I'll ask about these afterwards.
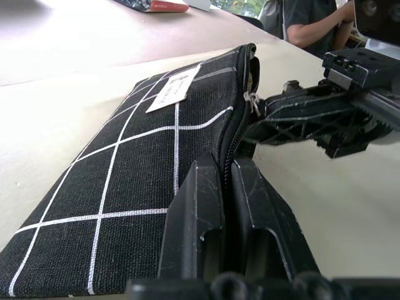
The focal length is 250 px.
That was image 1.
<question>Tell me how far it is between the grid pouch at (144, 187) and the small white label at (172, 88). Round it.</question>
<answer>3 inches</answer>
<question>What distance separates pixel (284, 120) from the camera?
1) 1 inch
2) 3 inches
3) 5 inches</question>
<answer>3)</answer>
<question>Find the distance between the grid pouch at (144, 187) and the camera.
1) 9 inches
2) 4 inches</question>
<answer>2)</answer>
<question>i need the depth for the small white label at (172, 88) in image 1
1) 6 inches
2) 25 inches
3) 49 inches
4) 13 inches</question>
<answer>1)</answer>
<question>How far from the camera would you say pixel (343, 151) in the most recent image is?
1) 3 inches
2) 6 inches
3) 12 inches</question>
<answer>2)</answer>
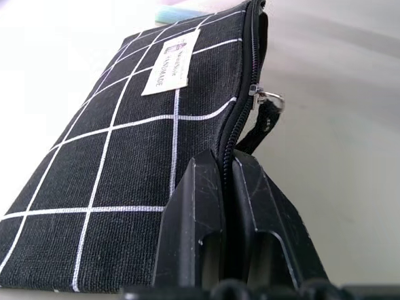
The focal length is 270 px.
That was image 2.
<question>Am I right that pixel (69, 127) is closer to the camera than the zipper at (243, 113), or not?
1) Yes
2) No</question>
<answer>2)</answer>
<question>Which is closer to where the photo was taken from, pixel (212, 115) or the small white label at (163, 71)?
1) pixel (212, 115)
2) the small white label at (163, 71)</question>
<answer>1)</answer>
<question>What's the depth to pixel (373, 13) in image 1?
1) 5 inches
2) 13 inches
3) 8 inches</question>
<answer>1)</answer>
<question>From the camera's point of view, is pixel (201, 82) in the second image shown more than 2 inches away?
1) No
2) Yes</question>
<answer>2)</answer>
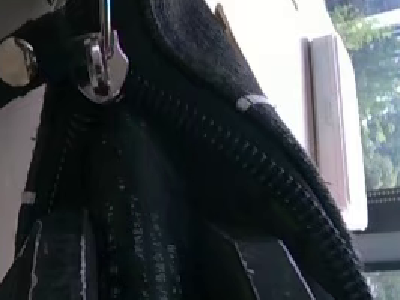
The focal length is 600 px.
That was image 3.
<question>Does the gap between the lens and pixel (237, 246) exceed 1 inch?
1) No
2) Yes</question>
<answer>2)</answer>
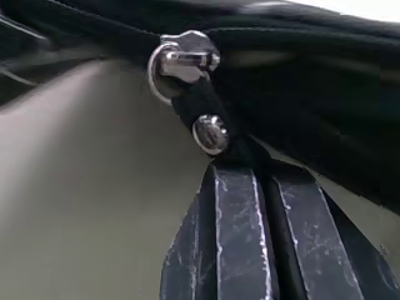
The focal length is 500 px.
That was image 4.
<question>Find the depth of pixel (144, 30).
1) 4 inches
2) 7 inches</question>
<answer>1)</answer>
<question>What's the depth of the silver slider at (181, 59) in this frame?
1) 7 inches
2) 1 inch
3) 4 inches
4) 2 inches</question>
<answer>3)</answer>
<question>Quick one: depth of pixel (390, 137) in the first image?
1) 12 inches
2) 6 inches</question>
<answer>2)</answer>
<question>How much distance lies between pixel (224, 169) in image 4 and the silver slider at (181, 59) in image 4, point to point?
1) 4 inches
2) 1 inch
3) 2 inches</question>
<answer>2)</answer>
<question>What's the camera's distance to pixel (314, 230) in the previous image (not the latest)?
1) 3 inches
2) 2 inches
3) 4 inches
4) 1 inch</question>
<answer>3)</answer>
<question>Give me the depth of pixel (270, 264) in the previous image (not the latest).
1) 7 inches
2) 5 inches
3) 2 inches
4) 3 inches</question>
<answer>4)</answer>
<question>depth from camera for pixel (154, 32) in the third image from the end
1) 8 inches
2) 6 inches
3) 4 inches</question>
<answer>1)</answer>
